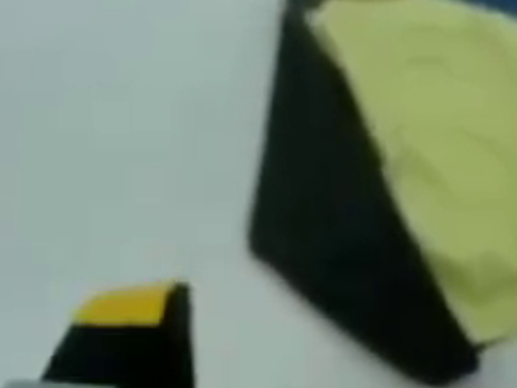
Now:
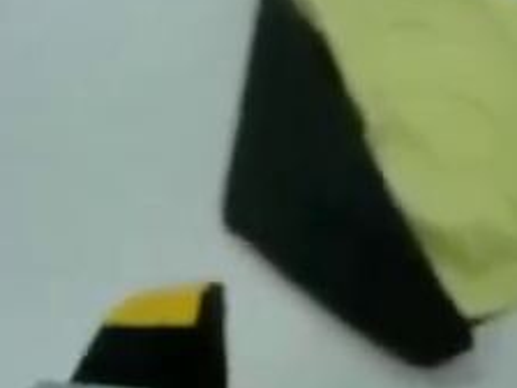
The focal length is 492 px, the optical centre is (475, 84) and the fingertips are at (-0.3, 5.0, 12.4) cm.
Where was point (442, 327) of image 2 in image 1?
[450, 350]
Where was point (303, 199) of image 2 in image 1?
[323, 229]
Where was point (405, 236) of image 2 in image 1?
[419, 267]
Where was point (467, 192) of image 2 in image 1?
[479, 227]
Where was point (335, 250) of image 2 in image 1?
[355, 278]
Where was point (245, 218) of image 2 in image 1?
[270, 244]
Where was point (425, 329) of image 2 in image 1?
[434, 351]
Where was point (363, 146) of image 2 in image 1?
[381, 181]
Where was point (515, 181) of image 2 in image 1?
out of view
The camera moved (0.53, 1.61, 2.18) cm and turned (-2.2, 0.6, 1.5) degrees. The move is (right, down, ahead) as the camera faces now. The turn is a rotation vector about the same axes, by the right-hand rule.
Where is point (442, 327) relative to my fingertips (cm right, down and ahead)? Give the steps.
Match in image 1: (450, 350)
Lens distortion: too large to triangulate
Depth by eye ≈ 22.4 cm
Right of the camera ≈ -1.7 cm
Down from the camera ≈ 12.1 cm
Offset = (right, down, depth) − fingertips = (-1.7, 12.1, 22.4) − (-0.3, 5.0, 12.4) = (-1.4, 7.1, 10.0) cm
Between the fingers? no
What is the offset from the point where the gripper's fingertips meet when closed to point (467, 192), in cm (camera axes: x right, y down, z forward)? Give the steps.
Match in image 1: (479, 227)
Lens distortion: too large to triangulate
Depth by eye ≈ 32.0 cm
Right of the camera ≈ -0.5 cm
Down from the camera ≈ 7.2 cm
Offset = (right, down, depth) − fingertips = (-0.5, 7.2, 32.0) − (-0.3, 5.0, 12.4) = (-0.2, 2.2, 19.6) cm
Between the fingers? no
